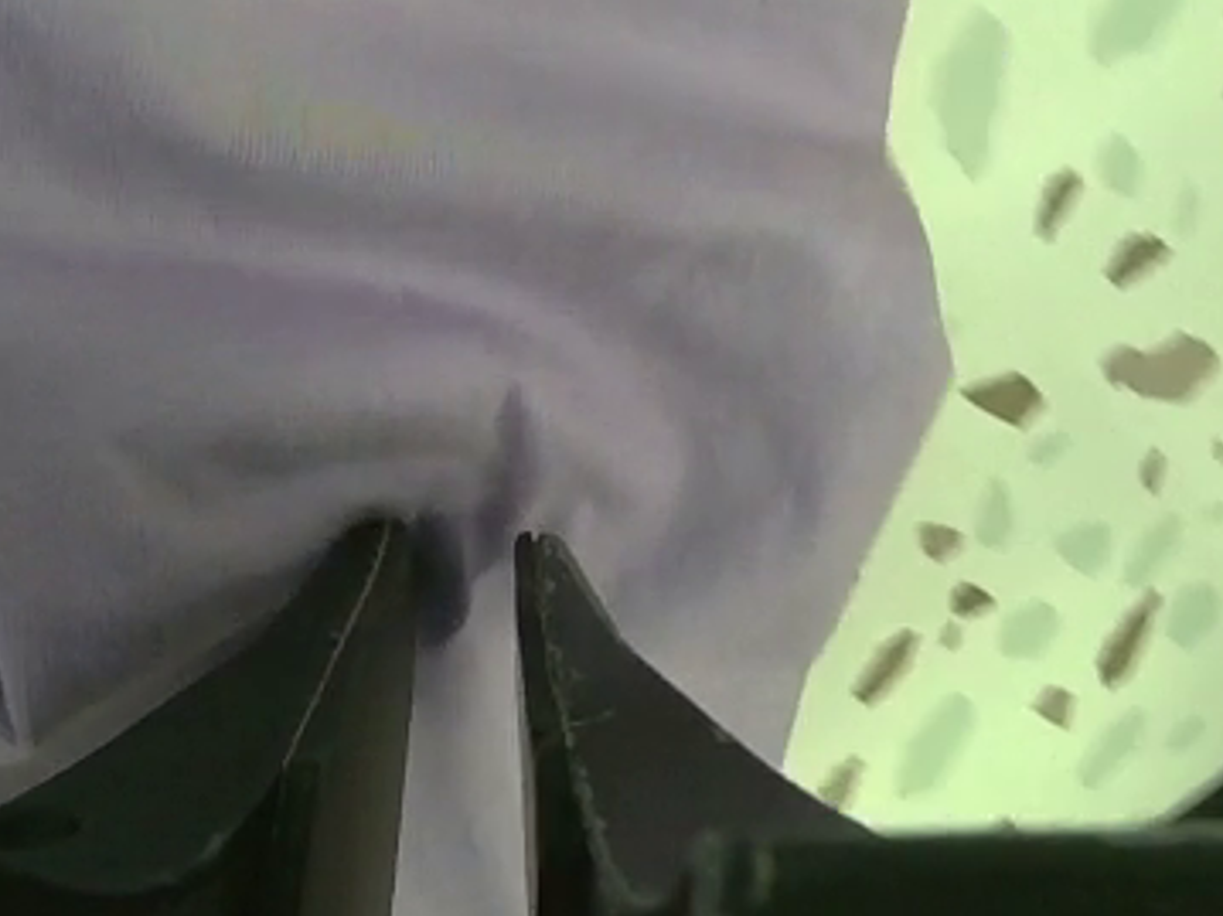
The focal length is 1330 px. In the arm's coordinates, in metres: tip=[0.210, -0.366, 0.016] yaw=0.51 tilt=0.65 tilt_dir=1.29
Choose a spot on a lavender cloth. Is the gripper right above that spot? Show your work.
Lavender cloth: at (311, 18)
Going straight down, the gripper lands at: (447, 540)
Offset right in the image: about -0.013 m
Offset up in the image: about 0.060 m
Image right, in the arm's axes = (cos(yaw), sin(yaw)) = (cos(0.51), sin(0.51)) = (0.873, 0.488)
Image up, in the arm's axes = (-sin(yaw), cos(yaw)) = (-0.488, 0.873)
Move = offset right * image right + offset up * image up = -0.013 * (0.873, 0.488) + 0.060 * (-0.488, 0.873) = (-0.041, 0.046) m
New position = tip + move = (0.210, -0.366) + (-0.041, 0.046) = (0.169, -0.320) m
Length of the move = sqrt((-0.041)^2 + 0.046^2) = 0.062 m
Lined up (within 0.02 m)? 0.062 >= 0.02, so no
